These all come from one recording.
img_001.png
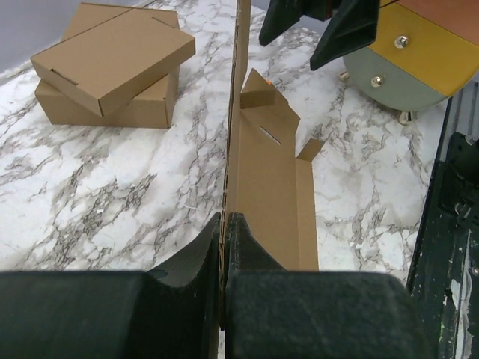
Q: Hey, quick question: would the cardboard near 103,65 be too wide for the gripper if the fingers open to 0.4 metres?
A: no
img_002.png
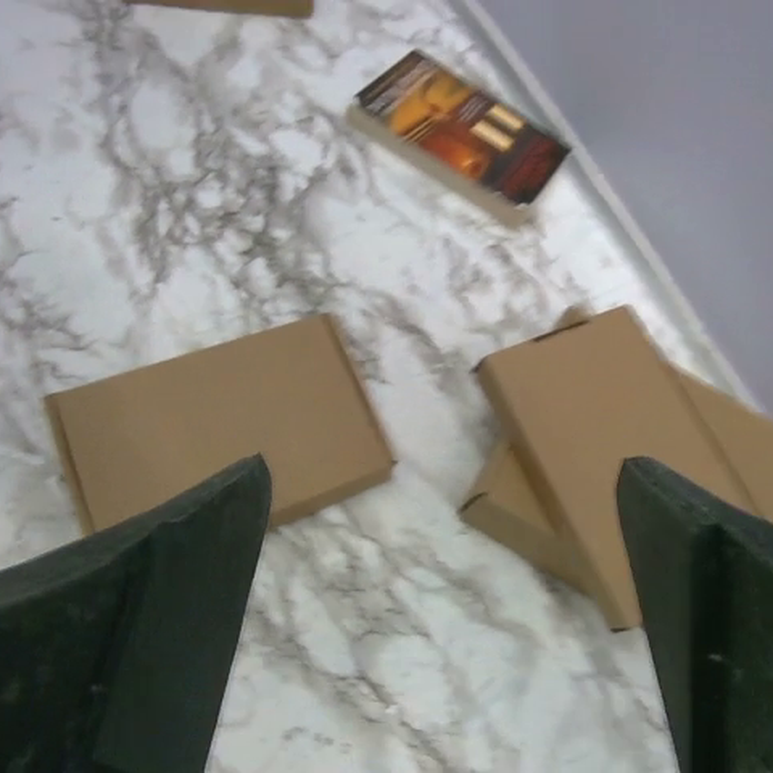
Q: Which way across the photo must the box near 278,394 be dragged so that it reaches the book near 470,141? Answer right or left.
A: right
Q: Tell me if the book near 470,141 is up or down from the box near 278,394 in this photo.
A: up
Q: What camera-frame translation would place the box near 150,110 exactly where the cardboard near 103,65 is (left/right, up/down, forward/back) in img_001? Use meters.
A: left by 0.056 metres, up by 0.055 metres and back by 0.038 metres
